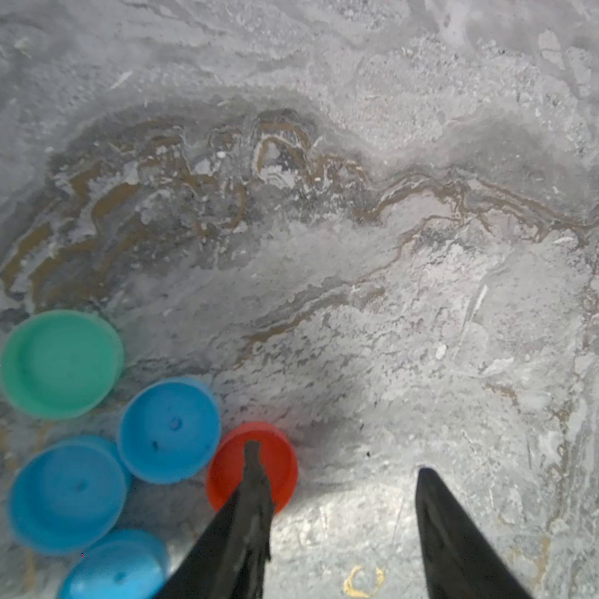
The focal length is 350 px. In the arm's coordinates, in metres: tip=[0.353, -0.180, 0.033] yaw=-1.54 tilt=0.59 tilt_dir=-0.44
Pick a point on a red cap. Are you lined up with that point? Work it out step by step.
Red cap: at (279, 459)
Where the gripper would land: (323, 456)
Offset right in the picture ≈ -0.015 m
Offset up in the picture ≈ 0.002 m
Picture right, in the arm's axes = (cos(yaw), sin(yaw)) = (cos(-1.54), sin(-1.54)) = (0.031, -1.000)
Picture up, in the arm's axes = (-sin(yaw), cos(yaw)) = (1.000, 0.031)
Move = offset right × picture right + offset up × picture up = -0.015 × (0.031, -1.000) + 0.002 × (1.000, 0.031) = (0.002, 0.015) m
Target = tip + move = (0.353, -0.180) + (0.002, 0.015) = (0.355, -0.165) m
Length of the move = √(0.002² + 0.015²) = 0.015 m
Lined up (within 0.02 m)? 0.015 < 0.02, so yes
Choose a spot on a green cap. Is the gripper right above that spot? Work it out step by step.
Green cap: at (64, 351)
Where the gripper would land: (323, 456)
Offset right in the picture ≈ -0.072 m
Offset up in the picture ≈ 0.035 m
Picture right, in the arm's axes = (cos(yaw), sin(yaw)) = (cos(-1.54), sin(-1.54)) = (0.031, -1.000)
Picture up, in the arm's axes = (-sin(yaw), cos(yaw)) = (1.000, 0.031)
Move = offset right × picture right + offset up × picture up = -0.072 × (0.031, -1.000) + 0.035 × (1.000, 0.031) = (0.033, 0.073) m
Target = tip + move = (0.353, -0.180) + (0.033, 0.073) = (0.386, -0.107) m
Length of the move = √(0.033² + 0.073²) = 0.080 m
Lined up (within 0.02 m)? 0.080 ≥ 0.02, so no
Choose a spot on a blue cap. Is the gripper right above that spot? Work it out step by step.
Blue cap: at (71, 487)
Where the gripper would land: (323, 456)
Offset right in the picture ≈ -0.070 m
Offset up in the picture ≈ 0.001 m
Picture right, in the arm's axes = (cos(yaw), sin(yaw)) = (cos(-1.54), sin(-1.54)) = (0.031, -1.000)
Picture up, in the arm's axes = (-sin(yaw), cos(yaw)) = (1.000, 0.031)
Move = offset right × picture right + offset up × picture up = -0.070 × (0.031, -1.000) + 0.001 × (1.000, 0.031) = (-0.001, 0.070) m
Target = tip + move = (0.353, -0.180) + (-0.001, 0.070) = (0.352, -0.110) m
Length of the move = √((-0.001)² + 0.070²) = 0.070 m
Lined up (within 0.02 m)? 0.070 ≥ 0.02, so no
